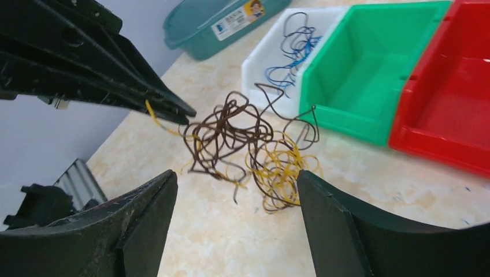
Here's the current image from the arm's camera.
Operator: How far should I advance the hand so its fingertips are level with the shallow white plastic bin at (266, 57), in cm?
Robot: Along the tool axis, the shallow white plastic bin at (266, 57) sits beyond the tool tip by 30.6 centimeters.
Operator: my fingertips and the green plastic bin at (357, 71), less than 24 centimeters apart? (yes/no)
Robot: no
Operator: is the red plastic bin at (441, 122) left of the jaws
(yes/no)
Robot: no
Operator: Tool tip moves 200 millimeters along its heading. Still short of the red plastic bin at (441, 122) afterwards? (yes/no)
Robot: no
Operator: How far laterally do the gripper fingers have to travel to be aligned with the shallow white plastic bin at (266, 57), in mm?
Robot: The side offset from the fingertips to the shallow white plastic bin at (266, 57) works out to 41 millimeters right.
